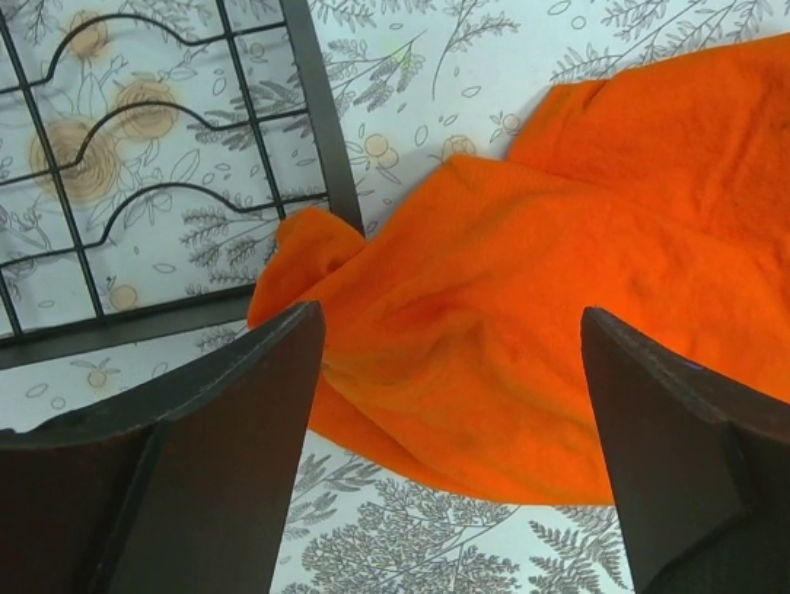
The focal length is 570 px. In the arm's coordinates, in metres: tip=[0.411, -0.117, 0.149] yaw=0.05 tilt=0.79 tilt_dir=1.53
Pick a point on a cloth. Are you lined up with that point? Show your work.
Cloth: at (730, 196)
Spot straight below the gripper: (433, 274)
Error right in the picture ≈ 0.135 m
Error up in the picture ≈ 0.031 m
Picture right, in the arm's axes = (cos(yaw), sin(yaw)) = (cos(0.05), sin(0.05)) = (0.999, 0.050)
Picture up, in the arm's axes = (-sin(yaw), cos(yaw)) = (-0.050, 0.999)
Move = error right * picture right + error up * picture up = 0.135 * (0.999, 0.050) + 0.031 * (-0.050, 0.999) = (0.133, 0.038) m
Goal = tip + move = (0.411, -0.117) + (0.133, 0.038) = (0.544, -0.079) m
Distance to move = sqrt(0.133^2 + 0.038^2) = 0.138 m
Lined up (within 0.02 m)? 0.138 >= 0.02, so no
